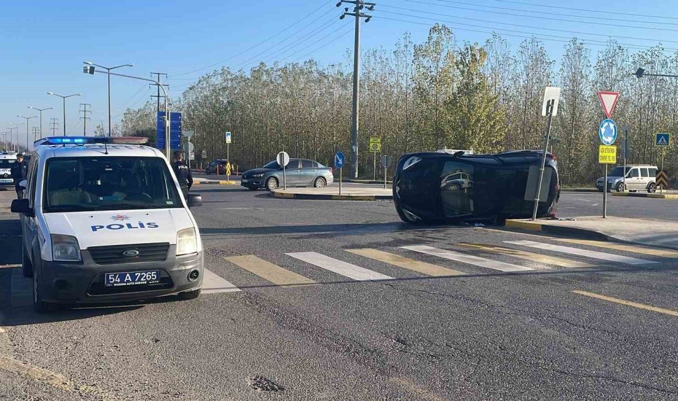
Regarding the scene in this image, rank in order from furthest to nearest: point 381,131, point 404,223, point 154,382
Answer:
point 381,131, point 404,223, point 154,382

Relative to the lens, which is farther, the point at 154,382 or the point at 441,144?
the point at 441,144

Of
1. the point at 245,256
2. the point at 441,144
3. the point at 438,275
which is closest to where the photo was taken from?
the point at 438,275

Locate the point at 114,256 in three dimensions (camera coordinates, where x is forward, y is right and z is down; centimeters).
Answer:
(642, -227, 56)

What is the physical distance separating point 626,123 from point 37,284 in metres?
51.4

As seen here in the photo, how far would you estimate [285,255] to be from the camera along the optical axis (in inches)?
428

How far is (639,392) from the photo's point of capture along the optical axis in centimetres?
455

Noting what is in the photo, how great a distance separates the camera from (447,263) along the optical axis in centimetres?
1013

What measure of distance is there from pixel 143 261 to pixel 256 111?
225 feet

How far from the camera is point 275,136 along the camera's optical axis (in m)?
70.4

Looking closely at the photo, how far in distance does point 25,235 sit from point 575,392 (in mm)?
6873

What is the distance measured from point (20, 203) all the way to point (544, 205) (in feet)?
40.9

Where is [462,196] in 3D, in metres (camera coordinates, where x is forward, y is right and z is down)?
(15.55, 3.02, -0.10)

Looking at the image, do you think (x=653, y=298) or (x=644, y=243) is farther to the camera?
(x=644, y=243)

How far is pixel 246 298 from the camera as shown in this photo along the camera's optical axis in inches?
299

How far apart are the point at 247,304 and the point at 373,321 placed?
160 centimetres

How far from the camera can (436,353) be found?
5469mm

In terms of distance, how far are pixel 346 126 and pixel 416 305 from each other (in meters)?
55.6

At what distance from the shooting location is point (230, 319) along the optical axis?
6594mm

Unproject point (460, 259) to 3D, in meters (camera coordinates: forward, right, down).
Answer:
(10.52, 2.00, 0.97)

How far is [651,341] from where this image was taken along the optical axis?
580 centimetres

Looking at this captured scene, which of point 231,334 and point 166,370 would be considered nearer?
point 166,370

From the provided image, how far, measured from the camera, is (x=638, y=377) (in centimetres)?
486
